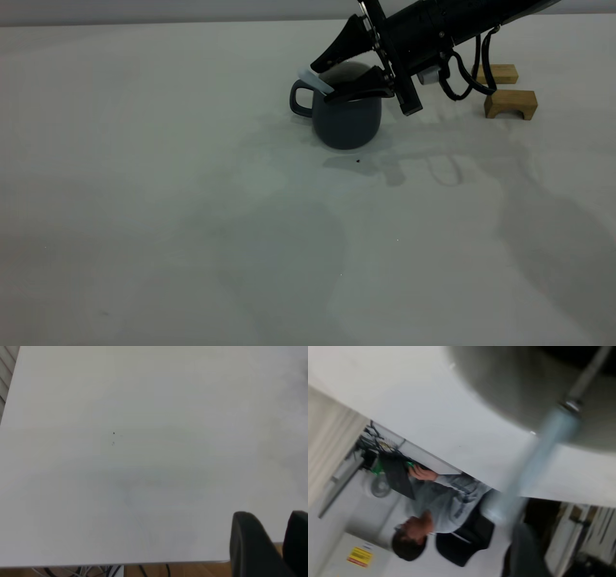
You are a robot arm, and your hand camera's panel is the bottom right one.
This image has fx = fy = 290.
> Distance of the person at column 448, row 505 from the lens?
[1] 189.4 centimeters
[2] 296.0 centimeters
1
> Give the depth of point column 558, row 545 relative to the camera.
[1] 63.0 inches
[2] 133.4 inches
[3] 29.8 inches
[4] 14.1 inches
1
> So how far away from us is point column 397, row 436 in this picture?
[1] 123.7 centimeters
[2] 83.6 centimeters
1
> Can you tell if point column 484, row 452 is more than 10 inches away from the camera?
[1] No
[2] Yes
2
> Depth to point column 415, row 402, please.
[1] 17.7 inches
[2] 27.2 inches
1
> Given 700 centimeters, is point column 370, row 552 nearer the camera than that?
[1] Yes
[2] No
1
